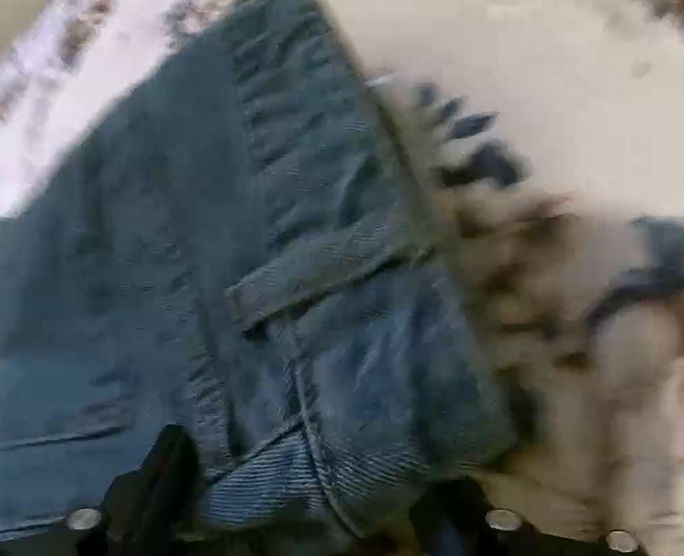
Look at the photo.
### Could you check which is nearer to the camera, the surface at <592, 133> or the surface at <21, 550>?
In this photo, of the surface at <592, 133> and the surface at <21, 550>, the one closer to the camera is the surface at <21, 550>.

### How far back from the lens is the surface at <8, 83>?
In camera coordinates, the surface at <8, 83> has a depth of 65.1cm.

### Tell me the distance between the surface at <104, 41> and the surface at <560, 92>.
The vector from the surface at <104, 41> to the surface at <560, 92> has a length of 53.8cm.

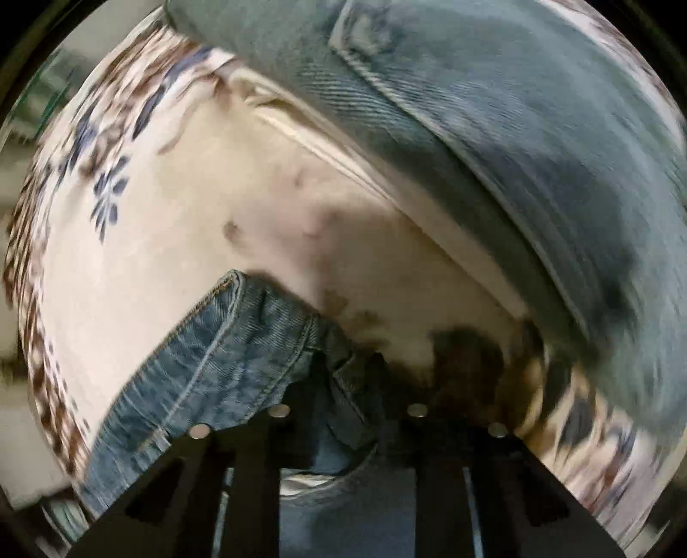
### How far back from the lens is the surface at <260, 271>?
In camera coordinates, the surface at <260, 271> has a depth of 14.1cm.

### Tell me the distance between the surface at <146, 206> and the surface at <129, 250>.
The vector from the surface at <146, 206> to the surface at <129, 250> has a length of 3.7cm.

